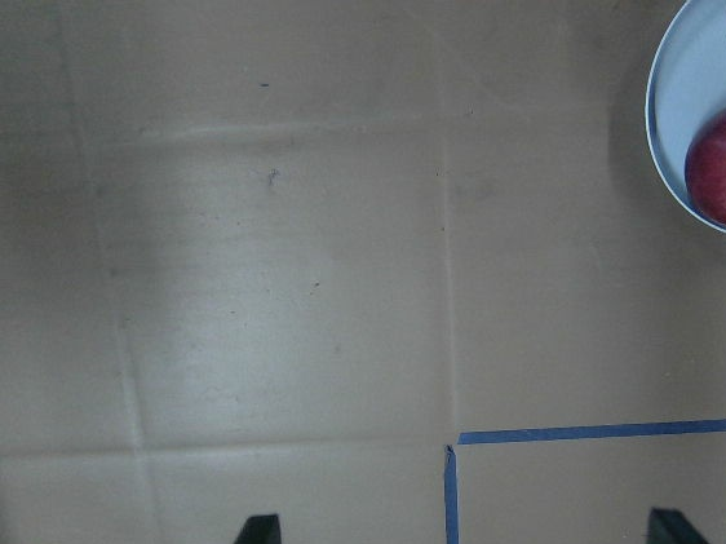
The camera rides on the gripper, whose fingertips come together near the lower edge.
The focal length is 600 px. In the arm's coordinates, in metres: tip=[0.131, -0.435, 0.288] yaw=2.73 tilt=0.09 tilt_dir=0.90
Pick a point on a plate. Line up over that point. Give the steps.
Plate: at (678, 123)
Going straight down, the gripper lands at: (442, 319)
Offset right in the picture ≈ 0.161 m
Offset up in the picture ≈ 0.138 m
Picture right, in the arm's axes = (cos(yaw), sin(yaw)) = (cos(2.73), sin(2.73)) = (-0.916, 0.400)
Picture up, in the arm's axes = (-sin(yaw), cos(yaw)) = (-0.400, -0.916)
Move = offset right × picture right + offset up × picture up = 0.161 × (-0.916, 0.400) + 0.138 × (-0.400, -0.916) = (-0.203, -0.062) m
Goal = tip + move = (0.131, -0.435) + (-0.203, -0.062) = (-0.072, -0.497) m
Distance to move = √((-0.203)² + (-0.062)²) = 0.212 m
Lined up before moving (within 0.02 m)? 0.212 ≥ 0.02, so no
